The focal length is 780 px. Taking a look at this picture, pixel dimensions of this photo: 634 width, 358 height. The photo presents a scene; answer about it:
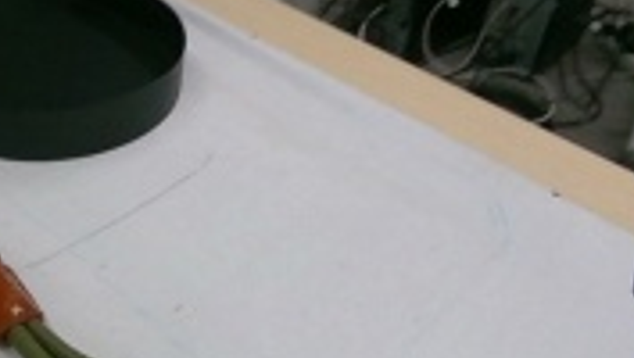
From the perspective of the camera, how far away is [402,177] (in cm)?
40.4

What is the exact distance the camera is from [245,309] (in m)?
0.318

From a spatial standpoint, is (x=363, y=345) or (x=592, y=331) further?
(x=592, y=331)

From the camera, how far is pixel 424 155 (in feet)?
1.378

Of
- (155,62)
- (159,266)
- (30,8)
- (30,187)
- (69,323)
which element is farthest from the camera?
(30,8)

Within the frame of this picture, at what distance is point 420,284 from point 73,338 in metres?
0.147

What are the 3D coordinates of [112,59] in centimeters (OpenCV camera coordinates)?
(-12.0, -7.1, 44.4)

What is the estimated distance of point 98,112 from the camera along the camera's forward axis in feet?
1.183

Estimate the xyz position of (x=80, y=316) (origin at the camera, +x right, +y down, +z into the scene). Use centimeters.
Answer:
(-9.3, 5.4, 29.9)

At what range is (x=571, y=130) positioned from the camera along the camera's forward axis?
1.703 meters

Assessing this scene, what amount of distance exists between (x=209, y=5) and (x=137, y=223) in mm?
260

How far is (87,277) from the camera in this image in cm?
31.5

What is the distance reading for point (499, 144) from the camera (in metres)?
0.472

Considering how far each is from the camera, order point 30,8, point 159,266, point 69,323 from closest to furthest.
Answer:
1. point 69,323
2. point 159,266
3. point 30,8

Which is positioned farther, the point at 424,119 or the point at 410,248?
the point at 424,119

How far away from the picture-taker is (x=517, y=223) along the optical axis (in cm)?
38.9

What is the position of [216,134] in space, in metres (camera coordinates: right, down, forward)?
(-0.053, -0.024, 0.405)

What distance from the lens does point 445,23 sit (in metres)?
1.800

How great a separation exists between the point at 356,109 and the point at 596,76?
158.1 centimetres

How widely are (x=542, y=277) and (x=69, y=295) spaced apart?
0.204 metres

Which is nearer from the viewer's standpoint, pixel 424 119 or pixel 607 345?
pixel 607 345

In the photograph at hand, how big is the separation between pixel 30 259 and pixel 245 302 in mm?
92

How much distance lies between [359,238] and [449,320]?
0.054 m
